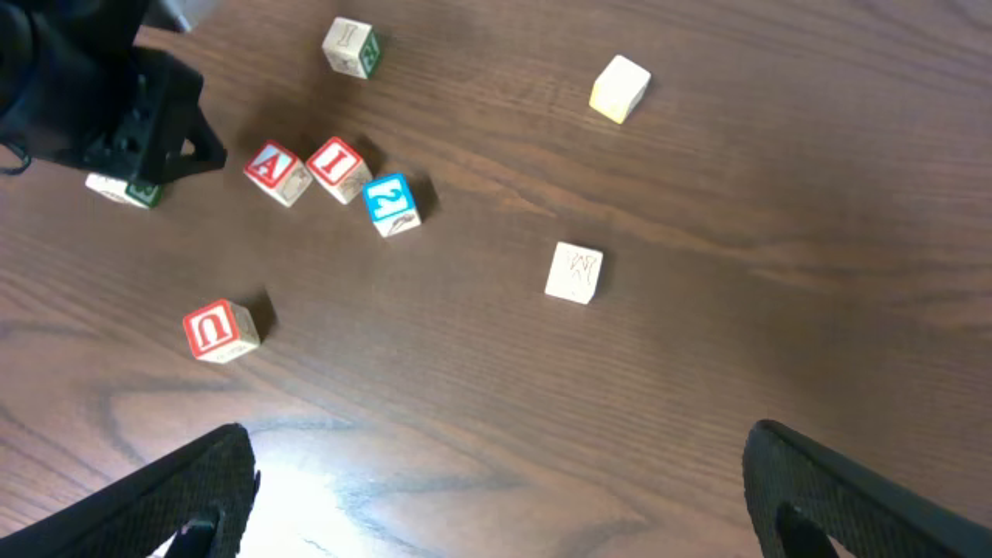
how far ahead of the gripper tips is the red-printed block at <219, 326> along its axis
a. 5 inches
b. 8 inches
b.
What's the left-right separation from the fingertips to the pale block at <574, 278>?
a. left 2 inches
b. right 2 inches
b.
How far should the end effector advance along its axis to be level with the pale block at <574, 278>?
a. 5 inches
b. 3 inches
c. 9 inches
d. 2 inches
c.
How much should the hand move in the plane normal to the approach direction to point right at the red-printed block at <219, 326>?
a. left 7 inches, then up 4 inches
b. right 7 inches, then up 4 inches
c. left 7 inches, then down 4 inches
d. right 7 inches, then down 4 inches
c.
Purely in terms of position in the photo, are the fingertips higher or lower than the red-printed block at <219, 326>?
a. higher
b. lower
b.
